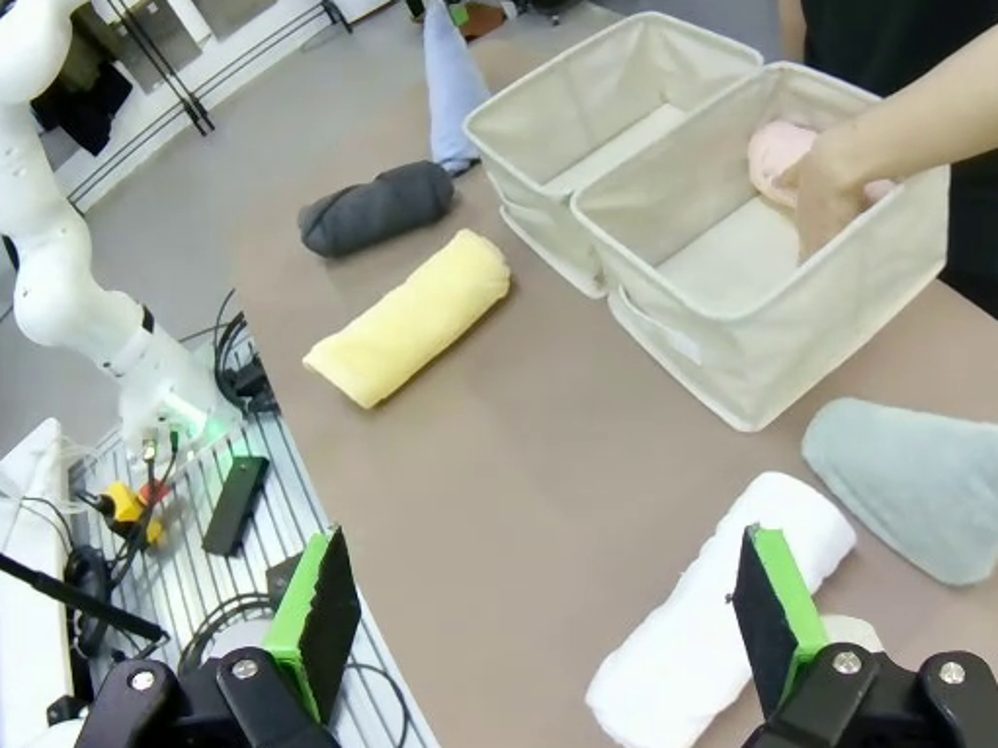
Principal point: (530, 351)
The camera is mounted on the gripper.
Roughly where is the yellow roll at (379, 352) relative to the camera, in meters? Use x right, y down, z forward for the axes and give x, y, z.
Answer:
(-0.151, -0.002, 0.700)
